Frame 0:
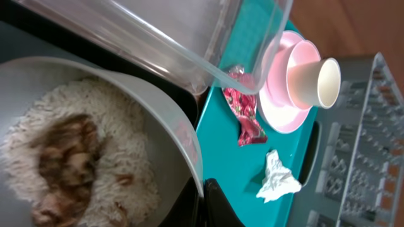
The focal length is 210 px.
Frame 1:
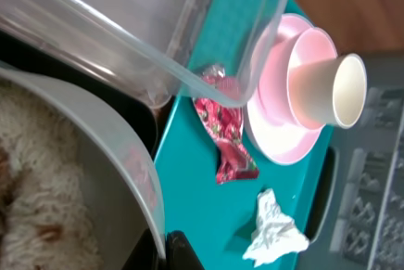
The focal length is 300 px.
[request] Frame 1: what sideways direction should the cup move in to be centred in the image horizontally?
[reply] left
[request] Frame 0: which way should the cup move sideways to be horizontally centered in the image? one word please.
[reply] left
